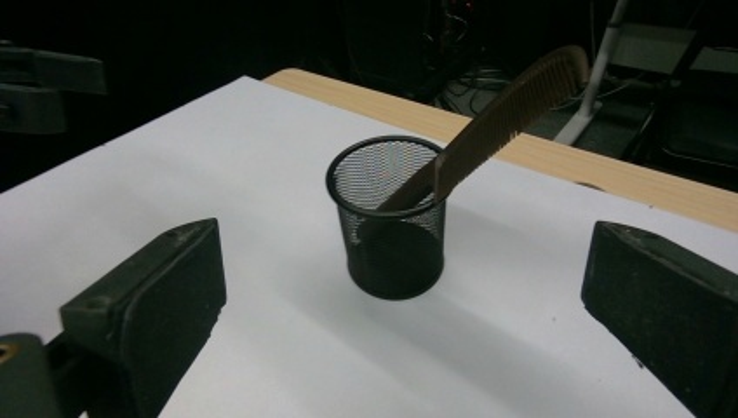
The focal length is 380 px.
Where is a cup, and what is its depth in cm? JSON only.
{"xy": [392, 239], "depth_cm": 25.1}
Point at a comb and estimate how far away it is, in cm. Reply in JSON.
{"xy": [557, 74], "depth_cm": 18.2}
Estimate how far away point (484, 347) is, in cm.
26.6
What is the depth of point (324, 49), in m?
1.565
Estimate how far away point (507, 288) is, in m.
0.299
